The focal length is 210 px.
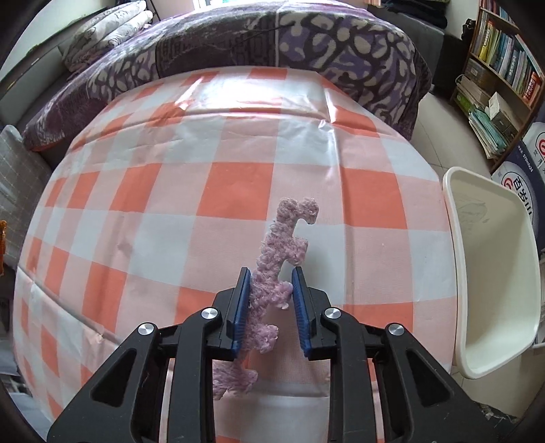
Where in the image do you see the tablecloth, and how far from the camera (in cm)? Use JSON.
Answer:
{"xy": [238, 170], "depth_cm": 17.3}

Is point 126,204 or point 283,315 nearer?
point 283,315

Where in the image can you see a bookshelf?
[504, 68]

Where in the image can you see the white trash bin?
(491, 279)

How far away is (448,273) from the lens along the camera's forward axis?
12.0cm

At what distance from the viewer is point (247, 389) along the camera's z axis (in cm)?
9.0

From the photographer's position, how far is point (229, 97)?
22.2cm

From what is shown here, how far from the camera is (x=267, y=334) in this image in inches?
4.02

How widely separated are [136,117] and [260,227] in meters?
0.252

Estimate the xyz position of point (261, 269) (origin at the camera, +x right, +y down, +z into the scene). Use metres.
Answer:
(-0.006, 0.026, 0.114)

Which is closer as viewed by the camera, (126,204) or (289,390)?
(289,390)

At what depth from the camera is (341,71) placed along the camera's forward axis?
285mm

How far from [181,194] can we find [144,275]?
7.5cm

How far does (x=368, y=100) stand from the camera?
31.1 centimetres

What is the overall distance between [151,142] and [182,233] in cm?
12.9

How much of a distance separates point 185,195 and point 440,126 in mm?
930

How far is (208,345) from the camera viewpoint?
0.209 feet

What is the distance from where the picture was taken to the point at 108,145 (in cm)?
21.1

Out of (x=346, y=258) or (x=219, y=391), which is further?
(x=346, y=258)

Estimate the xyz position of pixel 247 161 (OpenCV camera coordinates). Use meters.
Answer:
(-0.022, -0.054, 0.177)
